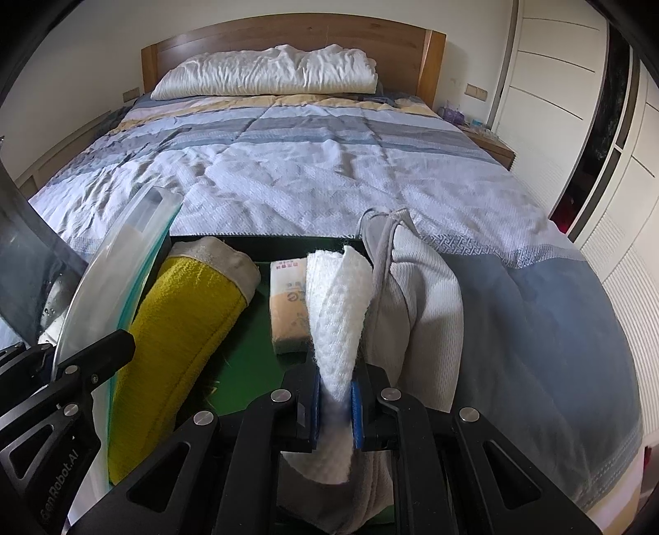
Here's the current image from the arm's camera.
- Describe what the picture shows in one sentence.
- A black gripper holds a white textured cloth over a green container with a yellow rolled towel and grey cloth, in front of a bed with a wooden headboard in a bedroom.
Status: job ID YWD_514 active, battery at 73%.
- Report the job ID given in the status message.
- The job ID is YWD_514.
- Ranking the white waffle-textured cloth at x=340, y=305 and the yellow rolled towel at x=177, y=333 by distance from the camera, which comes out farther?
- The yellow rolled towel
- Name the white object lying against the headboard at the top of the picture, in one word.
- Pillow
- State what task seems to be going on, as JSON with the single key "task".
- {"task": "handling a white textured cloth at a green container of cloths"}
